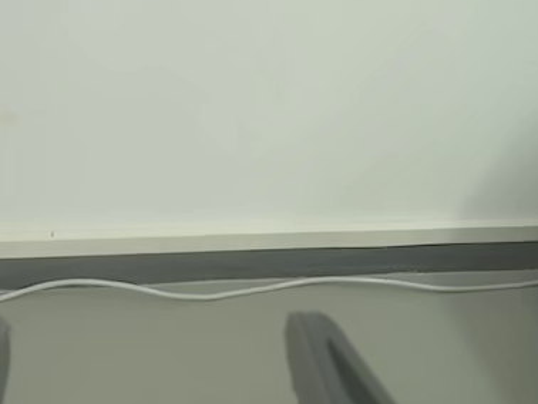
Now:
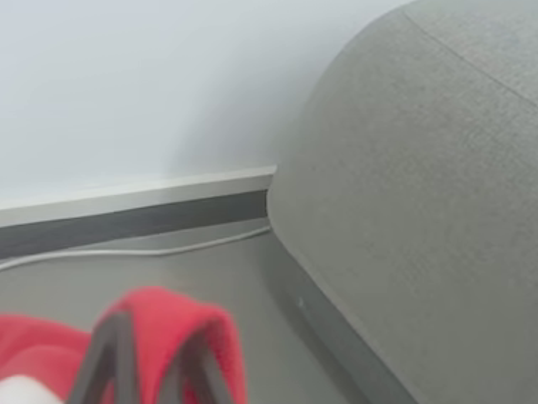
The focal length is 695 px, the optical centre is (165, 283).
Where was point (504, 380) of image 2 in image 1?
out of view
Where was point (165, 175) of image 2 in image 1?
[456, 216]
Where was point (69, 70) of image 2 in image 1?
[382, 114]
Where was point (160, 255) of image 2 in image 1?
[440, 291]
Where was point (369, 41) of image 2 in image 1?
out of view
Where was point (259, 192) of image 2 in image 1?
out of view
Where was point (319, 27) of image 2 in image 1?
out of view
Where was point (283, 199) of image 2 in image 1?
out of view
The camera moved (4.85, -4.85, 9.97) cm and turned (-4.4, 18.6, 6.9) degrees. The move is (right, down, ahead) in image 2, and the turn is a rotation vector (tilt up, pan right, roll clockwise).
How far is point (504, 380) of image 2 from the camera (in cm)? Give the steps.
Match in image 1: out of view, so can't triangulate
Depth by eye ≈ 45.9 cm
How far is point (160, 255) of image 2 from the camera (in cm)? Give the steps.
Match in image 1: (440, 291)
Lens distortion: small
Corrected for the turn = (440, 291) rotated by (4.4, -18.6, -6.9) degrees = (198, 221)
Disparity in x = 198 - 160 = 38 px
Pixels from centre = 198 - 165 = 33 px
Depth = (focal length · move right - pixels from centre · move ahead) / disparity = (695 · 4.85 - 33 · 9.97) / 38 = (3370.75 - 329.01) / 38 = 3041.74 / 38 = 80.0 cm
